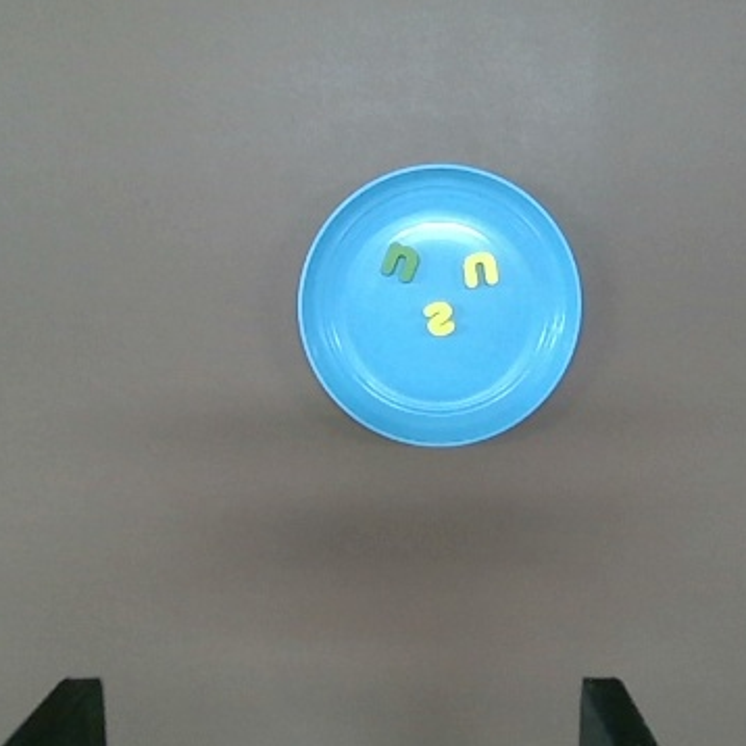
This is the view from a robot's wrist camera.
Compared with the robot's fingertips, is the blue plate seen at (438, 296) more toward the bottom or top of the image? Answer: Top.
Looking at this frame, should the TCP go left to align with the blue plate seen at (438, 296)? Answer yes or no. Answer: No.
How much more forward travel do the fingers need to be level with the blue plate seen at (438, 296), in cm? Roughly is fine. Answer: 43 centimeters.
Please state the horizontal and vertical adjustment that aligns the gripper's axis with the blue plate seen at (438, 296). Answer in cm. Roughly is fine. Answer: Right: 4 centimeters / up: 9 centimeters.
